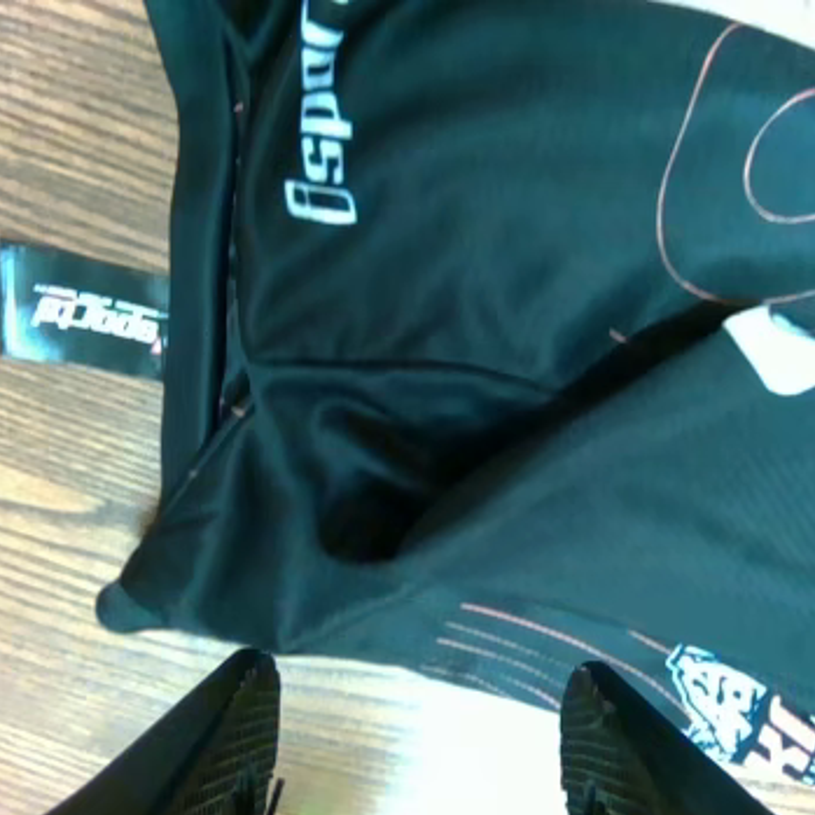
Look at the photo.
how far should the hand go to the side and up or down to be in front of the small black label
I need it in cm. left by 8.6, up by 1.5
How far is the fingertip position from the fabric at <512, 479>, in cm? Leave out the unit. 8.9
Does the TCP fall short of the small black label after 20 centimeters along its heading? No
